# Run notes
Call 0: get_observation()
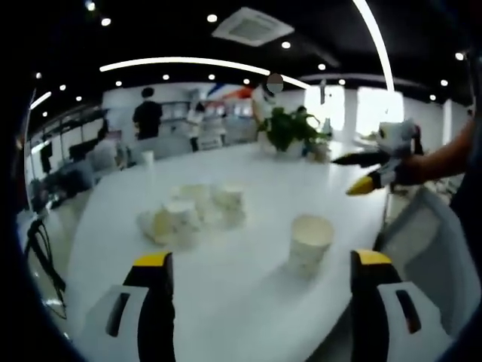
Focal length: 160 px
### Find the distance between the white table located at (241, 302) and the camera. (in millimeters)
189 mm

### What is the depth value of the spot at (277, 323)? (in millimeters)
157 mm

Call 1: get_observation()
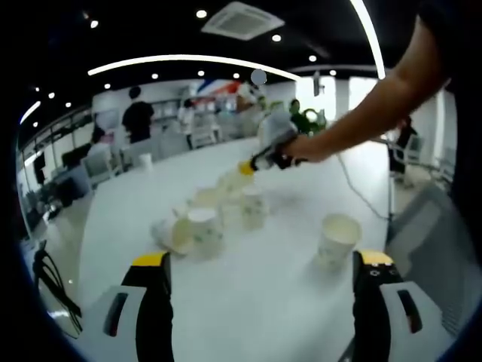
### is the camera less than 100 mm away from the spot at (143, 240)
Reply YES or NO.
NO

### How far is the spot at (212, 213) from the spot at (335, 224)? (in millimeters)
216 mm

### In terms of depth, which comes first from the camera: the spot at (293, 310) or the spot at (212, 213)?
the spot at (293, 310)

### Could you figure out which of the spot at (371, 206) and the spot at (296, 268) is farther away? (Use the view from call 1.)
the spot at (371, 206)

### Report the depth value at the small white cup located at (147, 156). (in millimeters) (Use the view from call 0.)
918 mm

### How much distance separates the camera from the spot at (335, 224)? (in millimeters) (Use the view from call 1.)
247 mm

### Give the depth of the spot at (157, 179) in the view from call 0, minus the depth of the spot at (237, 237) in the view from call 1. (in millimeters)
315 mm

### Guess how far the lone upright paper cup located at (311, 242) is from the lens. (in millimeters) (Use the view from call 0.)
207 mm

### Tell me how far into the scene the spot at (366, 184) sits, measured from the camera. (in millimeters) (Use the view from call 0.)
221 mm

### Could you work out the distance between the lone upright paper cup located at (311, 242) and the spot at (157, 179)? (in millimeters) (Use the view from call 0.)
703 mm

